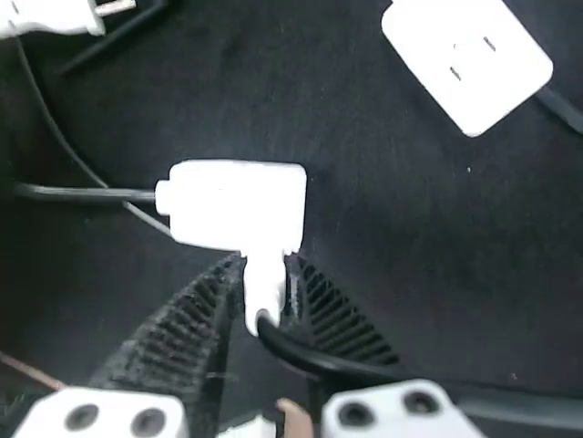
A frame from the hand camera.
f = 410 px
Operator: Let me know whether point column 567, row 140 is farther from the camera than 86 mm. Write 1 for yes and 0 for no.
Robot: 1
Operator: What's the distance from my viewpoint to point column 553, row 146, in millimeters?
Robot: Somewhere near 155 mm.
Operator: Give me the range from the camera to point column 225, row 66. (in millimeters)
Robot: It's 152 mm away.
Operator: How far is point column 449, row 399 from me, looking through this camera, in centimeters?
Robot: It's roughly 7.6 cm from the lens.
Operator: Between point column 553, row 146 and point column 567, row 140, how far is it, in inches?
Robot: It's about 0.2 in.
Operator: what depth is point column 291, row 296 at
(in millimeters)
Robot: I'd say 120 mm.
